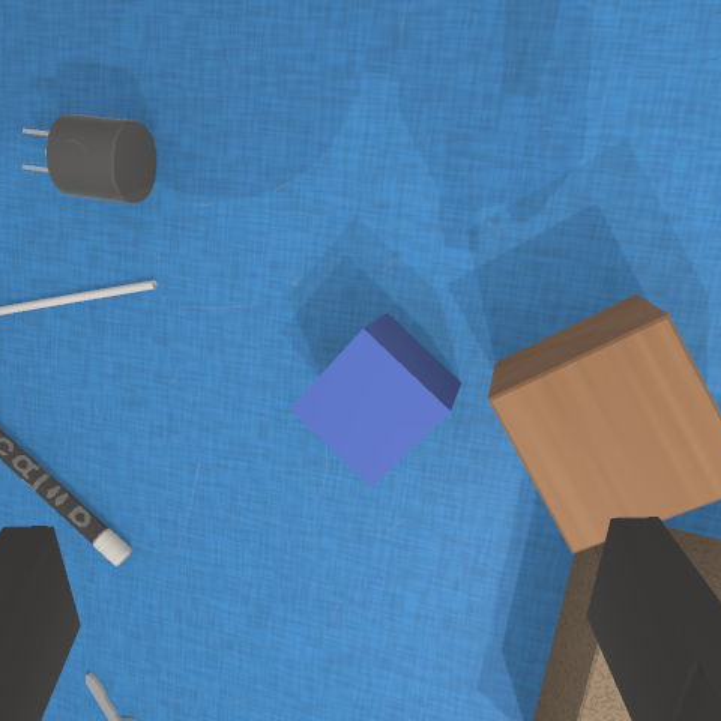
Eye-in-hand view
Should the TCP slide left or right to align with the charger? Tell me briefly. Left, I think.
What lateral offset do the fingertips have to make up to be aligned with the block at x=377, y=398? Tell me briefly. My estimate is 1.4cm right.
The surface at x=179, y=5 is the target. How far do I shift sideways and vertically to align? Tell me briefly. Just 5.4cm left and 9.3cm up.
